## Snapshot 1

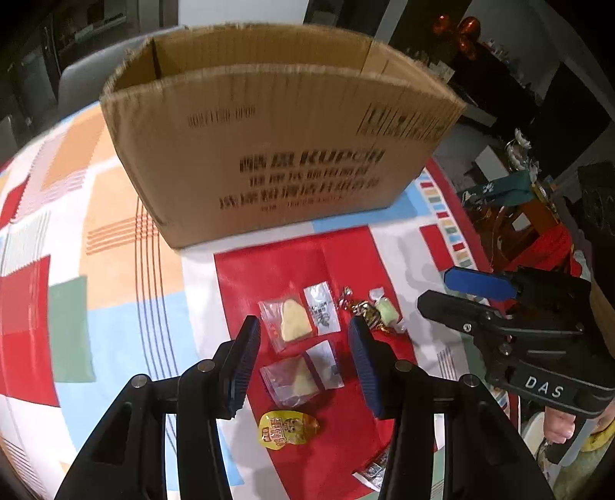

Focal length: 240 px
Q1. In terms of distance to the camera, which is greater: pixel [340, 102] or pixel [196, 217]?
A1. pixel [196, 217]

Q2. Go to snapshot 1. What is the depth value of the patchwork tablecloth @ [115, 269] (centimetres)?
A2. 17.4cm

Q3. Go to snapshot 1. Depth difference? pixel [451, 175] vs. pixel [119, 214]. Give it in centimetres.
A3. 135.3cm

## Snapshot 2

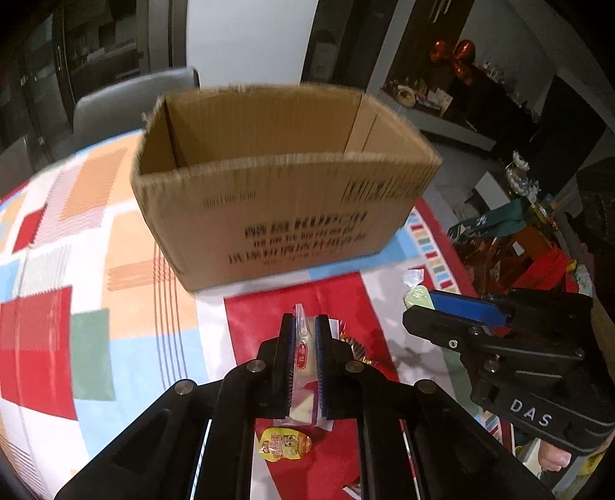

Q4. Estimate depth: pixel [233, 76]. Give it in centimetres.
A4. 88.0cm

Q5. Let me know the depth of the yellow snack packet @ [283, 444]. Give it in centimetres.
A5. 15.9cm

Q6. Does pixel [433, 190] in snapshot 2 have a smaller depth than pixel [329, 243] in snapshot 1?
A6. no

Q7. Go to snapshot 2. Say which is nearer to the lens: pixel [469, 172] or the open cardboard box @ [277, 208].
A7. the open cardboard box @ [277, 208]

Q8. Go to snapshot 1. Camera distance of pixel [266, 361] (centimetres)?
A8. 17.7cm

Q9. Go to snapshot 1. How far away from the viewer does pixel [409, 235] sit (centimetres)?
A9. 25.5cm

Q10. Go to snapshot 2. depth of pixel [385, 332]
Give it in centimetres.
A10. 24.8cm

